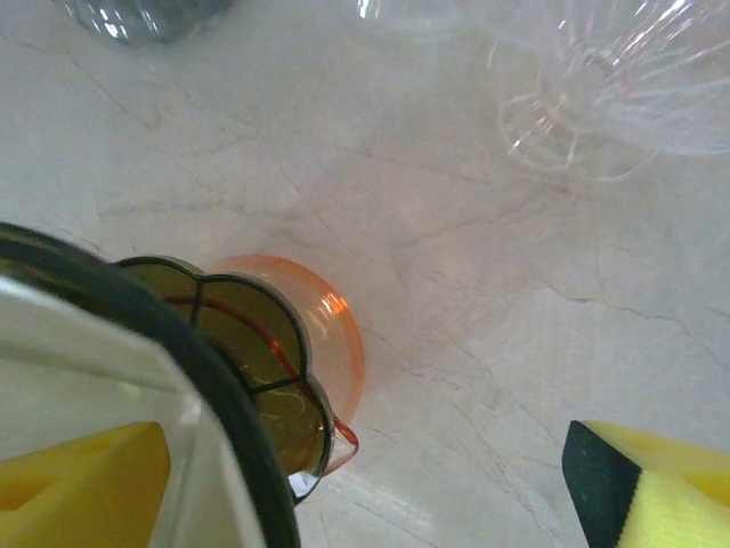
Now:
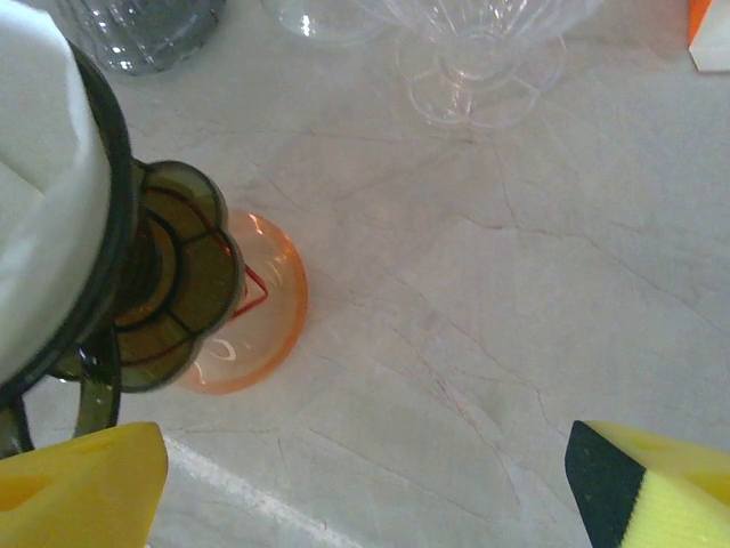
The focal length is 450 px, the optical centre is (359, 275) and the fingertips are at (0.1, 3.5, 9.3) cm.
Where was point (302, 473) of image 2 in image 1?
[345, 546]
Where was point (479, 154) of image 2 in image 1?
[573, 208]
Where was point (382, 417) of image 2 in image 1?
[435, 496]
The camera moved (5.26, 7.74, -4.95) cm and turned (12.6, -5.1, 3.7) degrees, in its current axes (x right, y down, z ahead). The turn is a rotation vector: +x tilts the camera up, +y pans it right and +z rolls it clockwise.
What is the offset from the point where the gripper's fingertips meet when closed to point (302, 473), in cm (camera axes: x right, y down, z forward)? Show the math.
In image 1: (345, 546)
Lens distortion: small
With the camera's turn undone = (345, 546) rotated by (-12.6, 5.1, -3.7) degrees = (411, 705)
Disparity in y = 705 − 473 = 232 px
Pixels from centre = 705 − 275 = 430 px
Depth = (focal length × move down − pixels from centre × move ahead) / disparity = (450 × 7.74 − 430 × (-4.95)) / 232 = (3483 − (-2128.5)) / 232 = 5611.5 / 232 = 24.2 cm
Right of the camera = (x − centre x) × depth / focal length = (302 − 359) × 24.2 / 450 = -3.1 cm
Down from the camera = (y − centre y) × depth / focal length = (473 − 275) × 24.2 / 450 = 10.6 cm
Offset = (right, down, depth) − fingertips = (-3.1, 10.6, 24.2) − (0.1, 3.5, 9.3) = (-3.2, 7.1, 14.9) cm
Would closing now pinch that exact spot? no
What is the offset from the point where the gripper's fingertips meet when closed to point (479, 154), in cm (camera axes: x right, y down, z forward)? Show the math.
In image 1: (573, 208)
Lens distortion: small
With the camera's turn undone = (573, 208) rotated by (-12.6, 5.1, -3.7) degrees = (620, 291)
Disparity in x = 620 − 479 = 141 px
Pixels from centre = 620 − 359 = 261 px
Depth = (focal length × move right − pixels from centre × move ahead) / disparity = (450 × 5.26 − 261 × (-4.95)) / 141 = (2367 − (-1291.95)) / 141 = 3658.95 / 141 = 25.9 cm
Right of the camera = (x − centre x) × depth / focal length = (479 − 359) × 25.9 / 450 = 6.9 cm
Down from the camera = (y − centre y) × depth / focal length = (154 − 275) × 25.9 / 450 = -7.0 cm
Offset = (right, down, depth) − fingertips = (6.9, -7.0, 25.9) − (0.1, 3.5, 9.3) = (6.8, -10.5, 16.6) cm
Would closing now pinch that exact spot? no
